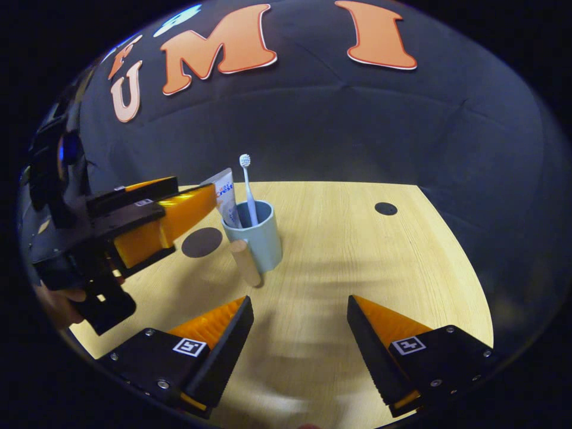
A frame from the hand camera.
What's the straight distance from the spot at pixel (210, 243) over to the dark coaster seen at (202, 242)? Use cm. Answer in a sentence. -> The vector from the spot at pixel (210, 243) to the dark coaster seen at (202, 242) has a length of 2.2 cm.
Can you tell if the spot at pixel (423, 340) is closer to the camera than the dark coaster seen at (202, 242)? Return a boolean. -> True
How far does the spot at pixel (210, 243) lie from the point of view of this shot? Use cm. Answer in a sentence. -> The spot at pixel (210, 243) has a depth from the camera of 36.9 cm.
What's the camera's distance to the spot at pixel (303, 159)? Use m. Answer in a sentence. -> The camera sees the spot at pixel (303, 159) at a depth of 0.497 m.
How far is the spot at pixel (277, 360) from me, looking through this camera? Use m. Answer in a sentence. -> Relative to the camera, the spot at pixel (277, 360) sits at a depth of 0.162 m.
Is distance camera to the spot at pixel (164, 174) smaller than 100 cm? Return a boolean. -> True
